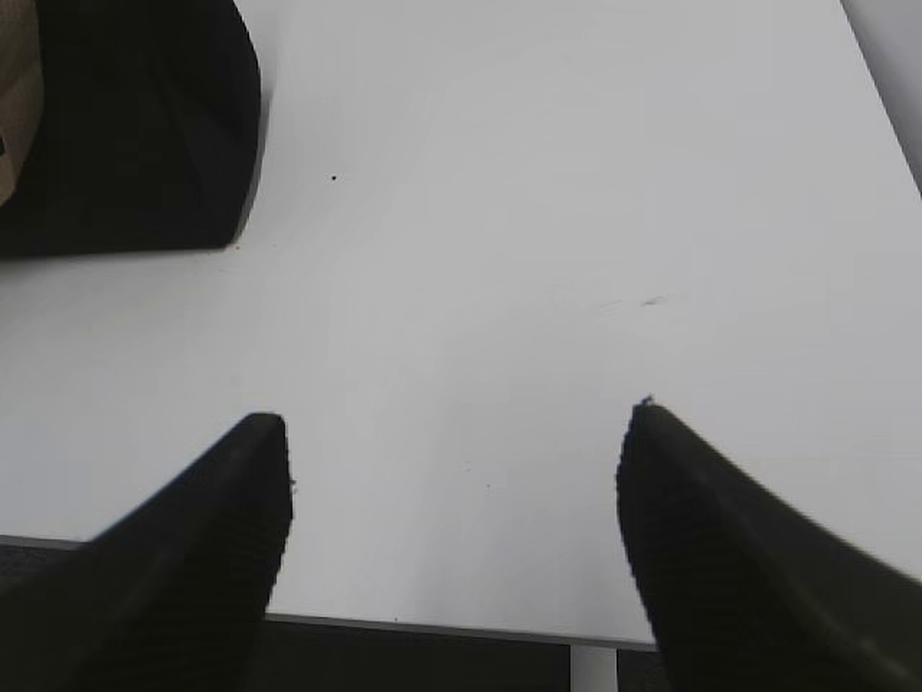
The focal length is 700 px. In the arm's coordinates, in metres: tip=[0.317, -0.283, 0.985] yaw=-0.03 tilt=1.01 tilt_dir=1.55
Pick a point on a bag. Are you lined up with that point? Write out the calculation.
Bag: pixel (137, 130)
Spot straight below the gripper: (457, 677)
Gap right in the image ≈ -0.160 m
Gap up in the image ≈ 0.238 m
Image right, in the arm's axes = (cos(yaw), sin(yaw)) = (cos(-0.03), sin(-0.03)) = (1.000, -0.030)
Image up, in the arm's axes = (-sin(yaw), cos(yaw)) = (0.030, 1.000)
Move = gap right · image right + gap up · image up = -0.160 · (1.000, -0.030) + 0.238 · (0.030, 1.000) = (-0.153, 0.243) m
Goal = tip + move = (0.317, -0.283) + (-0.153, 0.243) = (0.164, -0.040) m
Length of the move = √((-0.153)² + 0.243²) = 0.287 m
Lined up (within 0.02 m)? 0.287 ≥ 0.02, so no
